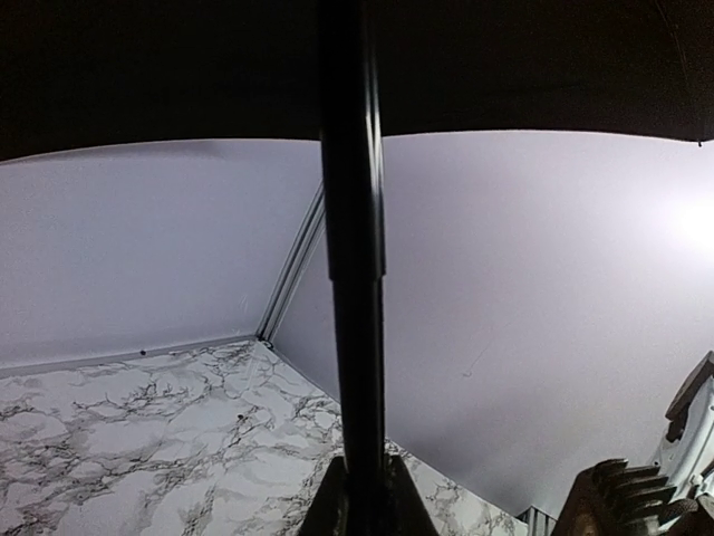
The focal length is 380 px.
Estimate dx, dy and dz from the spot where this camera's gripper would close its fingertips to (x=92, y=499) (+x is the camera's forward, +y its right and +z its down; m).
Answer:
(0.193, -0.298, 0.191)

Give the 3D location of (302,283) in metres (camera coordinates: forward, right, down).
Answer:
(0.874, -0.143, 0.017)

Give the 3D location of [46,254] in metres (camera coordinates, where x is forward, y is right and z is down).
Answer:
(0.378, -0.424, -0.029)

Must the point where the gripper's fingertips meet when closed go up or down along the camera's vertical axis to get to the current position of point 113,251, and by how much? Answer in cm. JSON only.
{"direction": "up", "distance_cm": 8.8}

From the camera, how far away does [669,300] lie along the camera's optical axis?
524mm

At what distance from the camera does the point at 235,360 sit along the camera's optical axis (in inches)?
28.08

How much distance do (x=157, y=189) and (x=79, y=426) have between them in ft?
1.16

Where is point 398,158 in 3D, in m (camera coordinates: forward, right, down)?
(0.777, 0.075, -0.251)

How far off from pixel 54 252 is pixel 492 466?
0.84 meters

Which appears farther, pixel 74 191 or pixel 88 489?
pixel 74 191

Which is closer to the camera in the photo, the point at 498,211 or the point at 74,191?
the point at 74,191

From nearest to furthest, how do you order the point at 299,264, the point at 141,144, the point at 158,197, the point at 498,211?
1. the point at 141,144
2. the point at 158,197
3. the point at 498,211
4. the point at 299,264

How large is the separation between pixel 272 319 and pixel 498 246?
54.3cm

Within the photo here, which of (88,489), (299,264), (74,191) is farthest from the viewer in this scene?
(299,264)

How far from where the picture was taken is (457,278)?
0.71 meters

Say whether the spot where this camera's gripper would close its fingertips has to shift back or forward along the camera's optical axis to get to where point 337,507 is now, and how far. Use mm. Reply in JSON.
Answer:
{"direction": "back", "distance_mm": 26}

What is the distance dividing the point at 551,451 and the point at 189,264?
76.2cm

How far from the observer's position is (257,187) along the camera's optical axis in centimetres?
67.2

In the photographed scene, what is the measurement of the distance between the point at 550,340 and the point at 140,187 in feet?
2.38

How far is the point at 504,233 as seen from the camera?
674mm

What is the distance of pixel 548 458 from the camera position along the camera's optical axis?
0.61 meters

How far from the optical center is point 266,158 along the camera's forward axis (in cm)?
65.4

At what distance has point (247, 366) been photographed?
712 mm

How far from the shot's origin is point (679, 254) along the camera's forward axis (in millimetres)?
515

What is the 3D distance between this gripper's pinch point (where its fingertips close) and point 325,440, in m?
0.56

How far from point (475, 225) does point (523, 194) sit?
111 mm
